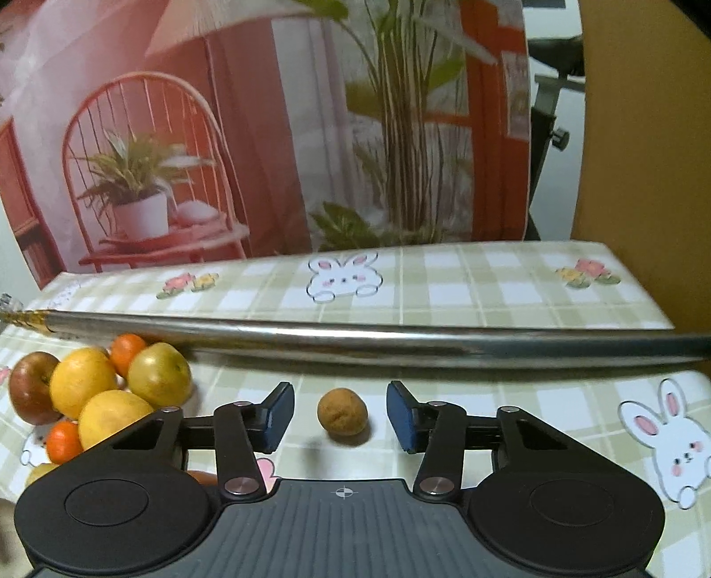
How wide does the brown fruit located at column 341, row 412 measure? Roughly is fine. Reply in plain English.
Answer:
From the image, the width of the brown fruit located at column 341, row 412 is estimated at 3 centimeters.
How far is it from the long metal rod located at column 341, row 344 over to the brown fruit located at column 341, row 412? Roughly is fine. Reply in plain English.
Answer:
The long metal rod located at column 341, row 344 and the brown fruit located at column 341, row 412 are 5 centimeters apart.
